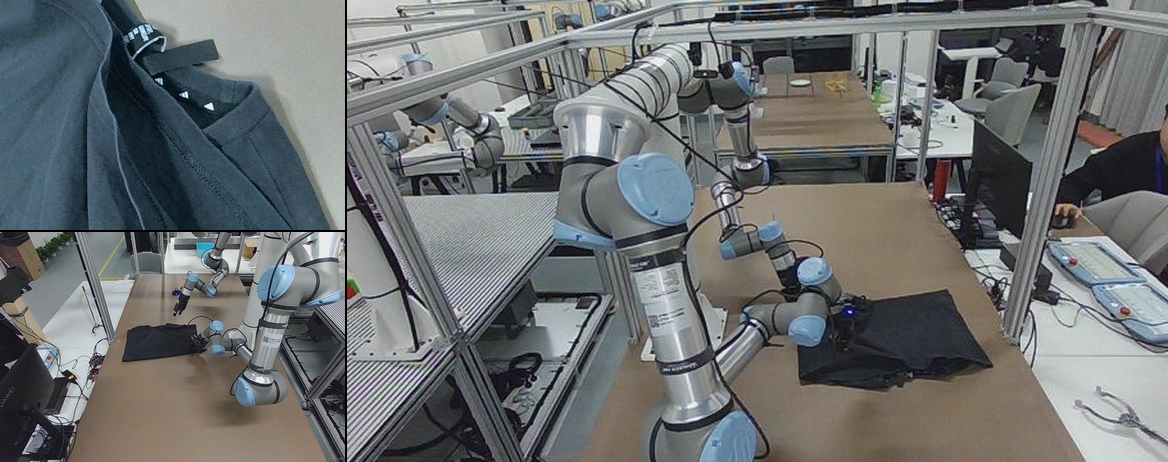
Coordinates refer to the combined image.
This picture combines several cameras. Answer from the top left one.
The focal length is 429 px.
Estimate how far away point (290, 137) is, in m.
0.258
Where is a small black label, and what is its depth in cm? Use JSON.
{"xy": [178, 55], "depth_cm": 28.2}
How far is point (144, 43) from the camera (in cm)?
28.8
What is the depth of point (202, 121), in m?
0.279
